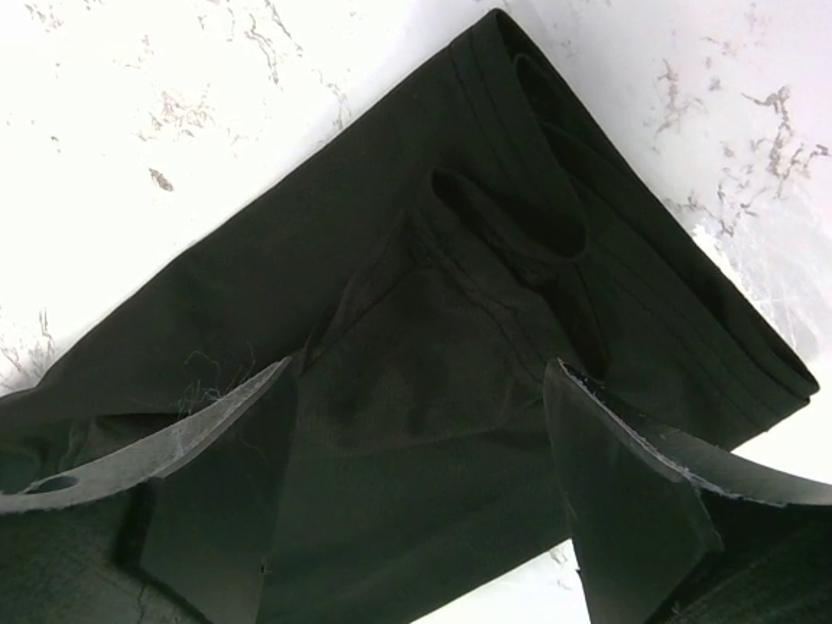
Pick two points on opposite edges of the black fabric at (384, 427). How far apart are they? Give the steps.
Actual span ≈ 17.0 cm
Opposite edges: (226, 224), (499, 574)
Span in pixels = √((499 − 226)² + (574 − 224)²) = 444 px
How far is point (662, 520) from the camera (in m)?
0.076
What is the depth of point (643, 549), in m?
0.083
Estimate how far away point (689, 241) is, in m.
0.167
